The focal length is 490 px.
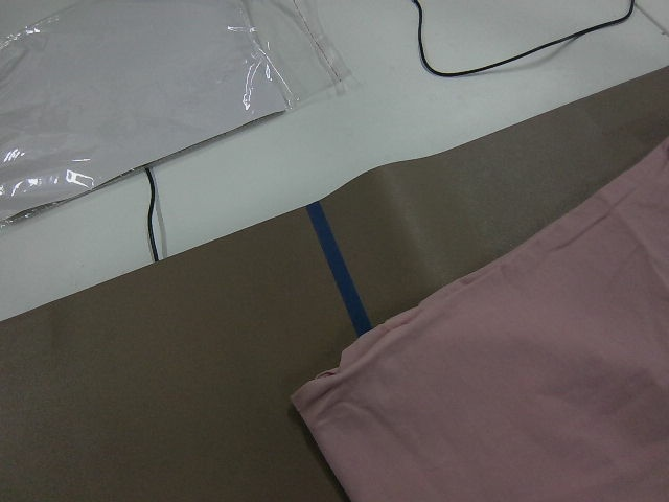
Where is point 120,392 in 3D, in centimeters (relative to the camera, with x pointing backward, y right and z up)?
(-29.7, -13.1, -8.5)

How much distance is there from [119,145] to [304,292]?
1.108 feet

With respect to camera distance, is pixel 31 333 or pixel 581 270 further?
pixel 31 333

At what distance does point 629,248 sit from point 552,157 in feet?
0.255

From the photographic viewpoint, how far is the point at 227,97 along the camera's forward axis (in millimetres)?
538

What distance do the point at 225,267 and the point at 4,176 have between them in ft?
1.206

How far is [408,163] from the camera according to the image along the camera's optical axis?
34.0 centimetres

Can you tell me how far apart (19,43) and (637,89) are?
27.90 inches

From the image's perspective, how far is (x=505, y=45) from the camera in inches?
20.50

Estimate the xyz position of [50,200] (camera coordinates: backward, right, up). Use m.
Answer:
(-0.508, -0.298, 0.056)

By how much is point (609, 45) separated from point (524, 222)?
1.046 feet

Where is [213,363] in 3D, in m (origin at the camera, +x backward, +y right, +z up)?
(-0.297, -0.074, -0.067)

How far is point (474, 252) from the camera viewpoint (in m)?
0.305

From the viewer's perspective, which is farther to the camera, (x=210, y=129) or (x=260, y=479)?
(x=210, y=129)

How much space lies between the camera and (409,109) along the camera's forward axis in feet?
1.640

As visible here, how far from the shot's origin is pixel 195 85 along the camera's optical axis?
1.811ft

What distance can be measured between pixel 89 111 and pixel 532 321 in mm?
522

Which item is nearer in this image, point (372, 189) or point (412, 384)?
point (412, 384)

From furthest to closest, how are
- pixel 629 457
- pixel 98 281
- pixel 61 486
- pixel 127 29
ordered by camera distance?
pixel 127 29 > pixel 98 281 > pixel 61 486 > pixel 629 457

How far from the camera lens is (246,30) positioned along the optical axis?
58.3cm

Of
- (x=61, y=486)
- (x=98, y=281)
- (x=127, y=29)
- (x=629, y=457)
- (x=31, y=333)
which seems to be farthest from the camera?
(x=127, y=29)

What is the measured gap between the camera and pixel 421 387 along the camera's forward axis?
0.892ft

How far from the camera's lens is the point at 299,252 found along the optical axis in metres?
0.322
